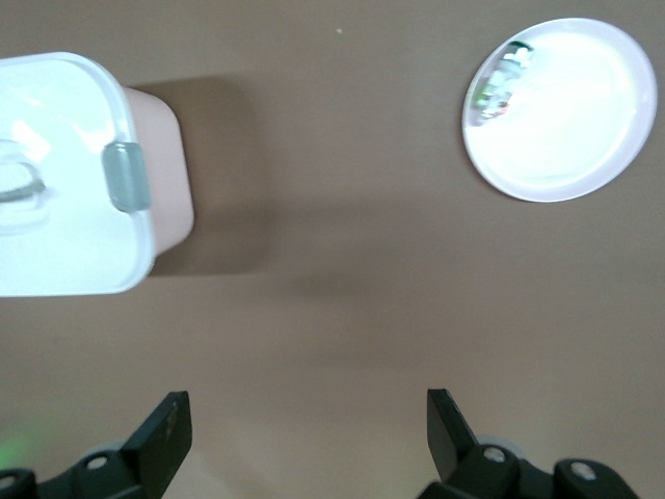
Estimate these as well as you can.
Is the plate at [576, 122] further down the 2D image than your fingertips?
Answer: no
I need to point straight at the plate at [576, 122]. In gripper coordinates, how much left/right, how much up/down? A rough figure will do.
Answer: 27 centimetres right; 17 centimetres up
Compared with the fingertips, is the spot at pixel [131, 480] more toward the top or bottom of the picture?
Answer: bottom
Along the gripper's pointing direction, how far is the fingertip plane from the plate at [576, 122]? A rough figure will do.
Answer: ~29 centimetres
